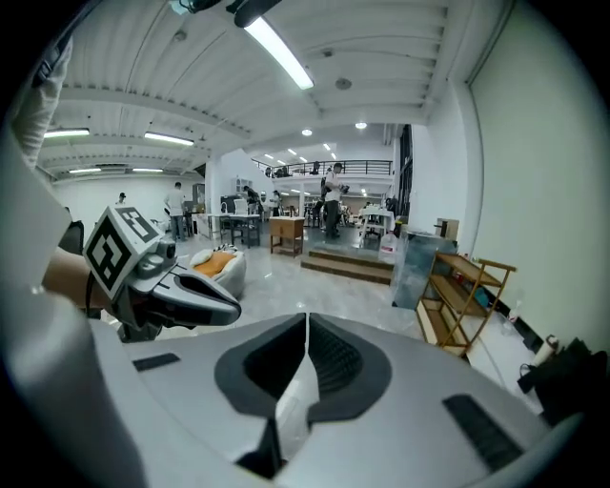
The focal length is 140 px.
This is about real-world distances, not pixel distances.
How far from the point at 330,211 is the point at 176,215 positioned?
4771 millimetres

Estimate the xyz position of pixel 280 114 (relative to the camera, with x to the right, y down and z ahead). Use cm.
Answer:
(-58.6, -273.8, 242.6)

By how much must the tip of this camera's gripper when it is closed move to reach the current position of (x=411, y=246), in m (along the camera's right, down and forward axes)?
(1.035, -0.029, 1.159)

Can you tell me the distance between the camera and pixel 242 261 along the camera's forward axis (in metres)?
1.481

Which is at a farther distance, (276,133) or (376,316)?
(276,133)

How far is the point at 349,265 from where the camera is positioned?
2.391 meters

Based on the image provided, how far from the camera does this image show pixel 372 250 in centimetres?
273.1

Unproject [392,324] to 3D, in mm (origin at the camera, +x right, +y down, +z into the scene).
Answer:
(812, 782, 1178)

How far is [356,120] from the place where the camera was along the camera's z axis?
7.055 ft

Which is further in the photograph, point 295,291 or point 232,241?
point 232,241

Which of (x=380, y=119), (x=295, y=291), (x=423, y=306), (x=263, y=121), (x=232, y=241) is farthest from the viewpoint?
(x=232, y=241)

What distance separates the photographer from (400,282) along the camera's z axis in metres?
1.376

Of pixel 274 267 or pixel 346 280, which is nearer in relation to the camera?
pixel 346 280

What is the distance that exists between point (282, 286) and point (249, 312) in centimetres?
61.1

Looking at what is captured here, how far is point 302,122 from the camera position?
2.559m

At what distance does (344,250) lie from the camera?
2.811m

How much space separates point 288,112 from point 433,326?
156.95 inches

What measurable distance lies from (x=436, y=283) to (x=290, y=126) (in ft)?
12.352

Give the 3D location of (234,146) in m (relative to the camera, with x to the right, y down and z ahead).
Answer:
(-2.135, -2.846, 3.464)

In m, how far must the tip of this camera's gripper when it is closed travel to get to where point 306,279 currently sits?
2.024

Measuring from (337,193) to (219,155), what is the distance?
13.312ft

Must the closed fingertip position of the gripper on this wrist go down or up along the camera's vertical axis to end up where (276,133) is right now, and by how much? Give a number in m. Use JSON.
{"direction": "up", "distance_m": 2.659}

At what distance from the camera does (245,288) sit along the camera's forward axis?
1.736 metres

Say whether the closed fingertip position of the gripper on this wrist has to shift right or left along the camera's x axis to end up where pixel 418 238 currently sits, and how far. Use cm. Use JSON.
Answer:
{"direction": "right", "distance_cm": 109.1}

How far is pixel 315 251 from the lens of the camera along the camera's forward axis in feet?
9.231

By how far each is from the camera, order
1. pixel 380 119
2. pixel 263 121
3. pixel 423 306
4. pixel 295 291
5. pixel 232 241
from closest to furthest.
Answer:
1. pixel 423 306
2. pixel 295 291
3. pixel 380 119
4. pixel 263 121
5. pixel 232 241

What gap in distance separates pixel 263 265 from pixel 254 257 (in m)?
0.483
